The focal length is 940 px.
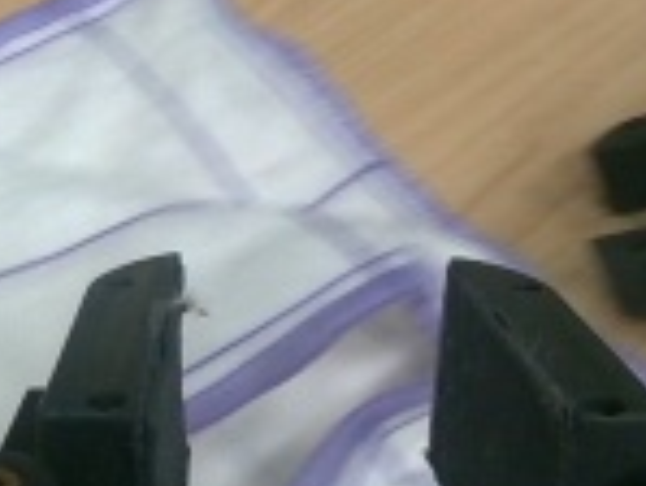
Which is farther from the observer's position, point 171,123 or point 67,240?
point 171,123

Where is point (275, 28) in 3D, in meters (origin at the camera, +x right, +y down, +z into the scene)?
(-0.014, -0.060, 0.269)

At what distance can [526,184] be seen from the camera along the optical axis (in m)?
0.25

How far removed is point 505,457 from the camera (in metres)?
0.09

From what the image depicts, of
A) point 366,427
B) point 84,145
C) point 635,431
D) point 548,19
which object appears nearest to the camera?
point 635,431

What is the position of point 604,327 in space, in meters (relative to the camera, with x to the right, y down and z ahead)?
(0.066, 0.020, 0.230)

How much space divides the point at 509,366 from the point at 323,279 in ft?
0.31

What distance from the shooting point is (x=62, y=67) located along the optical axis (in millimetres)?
235

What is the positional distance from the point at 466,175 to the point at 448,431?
156 mm

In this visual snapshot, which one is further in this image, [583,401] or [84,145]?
[84,145]

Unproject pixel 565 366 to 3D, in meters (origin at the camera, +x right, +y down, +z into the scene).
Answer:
(0.020, 0.011, 0.083)

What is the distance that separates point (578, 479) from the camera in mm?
76

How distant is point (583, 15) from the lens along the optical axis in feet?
1.00

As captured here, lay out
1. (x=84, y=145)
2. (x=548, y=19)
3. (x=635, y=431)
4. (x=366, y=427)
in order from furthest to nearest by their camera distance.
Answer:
(x=548, y=19) > (x=84, y=145) > (x=366, y=427) > (x=635, y=431)

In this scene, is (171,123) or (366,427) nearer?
(366,427)

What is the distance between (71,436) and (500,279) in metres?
0.05

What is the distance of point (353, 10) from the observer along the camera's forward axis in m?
0.28

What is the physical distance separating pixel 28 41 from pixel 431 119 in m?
0.11

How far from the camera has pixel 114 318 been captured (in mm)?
88

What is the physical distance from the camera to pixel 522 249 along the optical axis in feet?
0.79

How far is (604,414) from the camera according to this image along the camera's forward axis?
3.04 inches

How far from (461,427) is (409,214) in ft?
0.46

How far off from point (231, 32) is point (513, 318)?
18.2 centimetres
